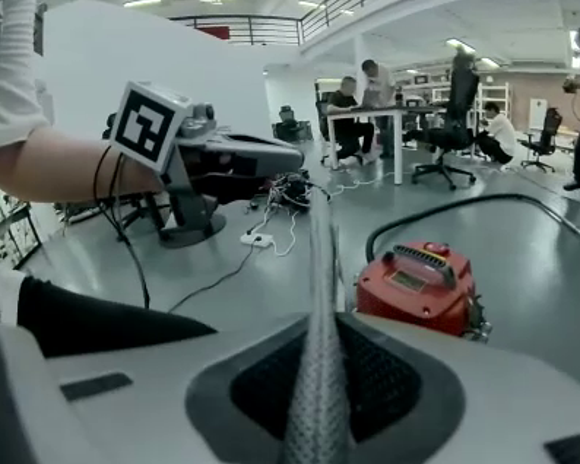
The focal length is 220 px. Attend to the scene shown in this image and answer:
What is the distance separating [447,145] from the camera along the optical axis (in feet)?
5.182

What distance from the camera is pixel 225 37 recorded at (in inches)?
177.30

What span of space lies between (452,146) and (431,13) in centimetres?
296.6

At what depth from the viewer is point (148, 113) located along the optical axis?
17.0cm

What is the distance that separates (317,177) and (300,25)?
580.1cm

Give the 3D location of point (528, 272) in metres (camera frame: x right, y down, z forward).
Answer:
(1.123, 0.240, 0.690)

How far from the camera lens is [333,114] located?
8.103ft

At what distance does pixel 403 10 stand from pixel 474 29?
1823 millimetres

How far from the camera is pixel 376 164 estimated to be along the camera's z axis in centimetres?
283.6

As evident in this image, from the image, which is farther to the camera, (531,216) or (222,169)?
(531,216)

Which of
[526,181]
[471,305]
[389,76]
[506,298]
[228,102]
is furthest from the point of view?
[228,102]

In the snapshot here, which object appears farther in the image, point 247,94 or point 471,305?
point 247,94

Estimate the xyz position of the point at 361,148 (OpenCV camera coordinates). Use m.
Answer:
(1.046, -1.249, 2.985)

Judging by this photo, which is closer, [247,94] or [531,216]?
[531,216]

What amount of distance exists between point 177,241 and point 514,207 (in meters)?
2.651

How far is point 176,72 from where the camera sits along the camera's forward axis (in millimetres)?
2913

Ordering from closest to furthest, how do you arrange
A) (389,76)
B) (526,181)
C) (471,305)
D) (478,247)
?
(471,305)
(478,247)
(526,181)
(389,76)

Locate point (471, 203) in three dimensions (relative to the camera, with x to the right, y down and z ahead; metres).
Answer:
(1.420, -0.195, 1.366)

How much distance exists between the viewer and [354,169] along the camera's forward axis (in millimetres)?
2703

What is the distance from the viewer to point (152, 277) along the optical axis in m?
1.325

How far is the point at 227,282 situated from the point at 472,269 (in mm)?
1253

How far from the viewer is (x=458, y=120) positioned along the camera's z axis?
1397 mm

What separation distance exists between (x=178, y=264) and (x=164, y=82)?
3.184m
